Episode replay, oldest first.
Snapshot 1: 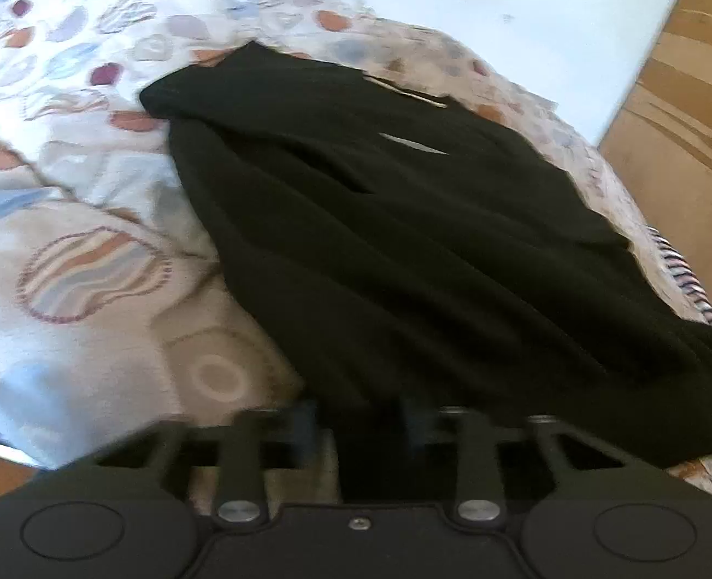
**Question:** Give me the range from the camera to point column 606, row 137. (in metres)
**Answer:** 1.432 metres

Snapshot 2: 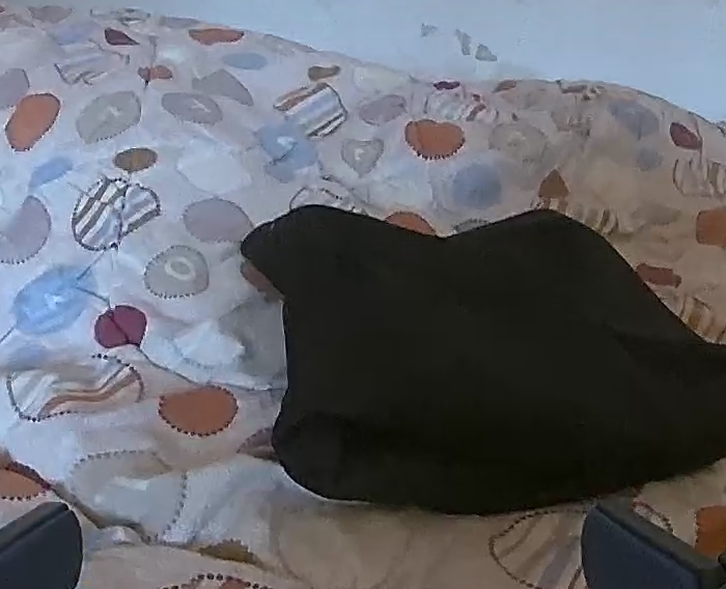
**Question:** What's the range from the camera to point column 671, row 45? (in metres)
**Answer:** 1.532 metres

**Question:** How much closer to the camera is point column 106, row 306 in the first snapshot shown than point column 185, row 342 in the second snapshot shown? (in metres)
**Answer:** 0.330 metres

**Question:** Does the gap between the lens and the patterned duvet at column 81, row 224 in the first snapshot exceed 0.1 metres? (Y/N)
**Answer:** Y

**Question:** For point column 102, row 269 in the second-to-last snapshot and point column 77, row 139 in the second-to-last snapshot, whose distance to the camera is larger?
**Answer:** point column 77, row 139 in the second-to-last snapshot

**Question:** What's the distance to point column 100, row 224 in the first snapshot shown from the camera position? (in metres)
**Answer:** 0.208 metres

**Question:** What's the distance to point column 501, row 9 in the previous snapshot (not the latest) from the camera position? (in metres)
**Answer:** 1.220 metres

